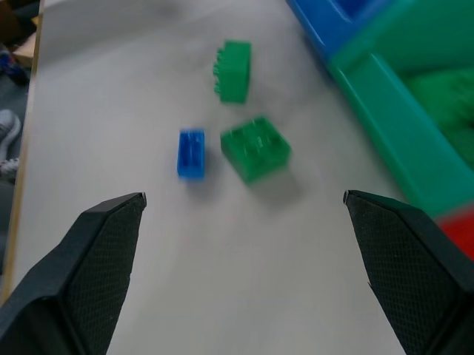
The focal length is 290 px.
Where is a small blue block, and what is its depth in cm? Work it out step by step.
Pixel: (191, 138)
Edges: (179, 154), (204, 154)
Size in pixels = 204 − 179 = 25 px
Actual size ≈ 1.5 cm
Distance from the camera = focal length × actual size ÷ size in pixels = 290 × 1.5 ÷ 25 = 17.4 cm
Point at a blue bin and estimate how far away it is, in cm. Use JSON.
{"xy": [329, 21], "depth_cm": 20.7}
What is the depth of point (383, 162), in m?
0.19
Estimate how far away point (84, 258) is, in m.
0.06
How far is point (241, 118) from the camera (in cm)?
21.8
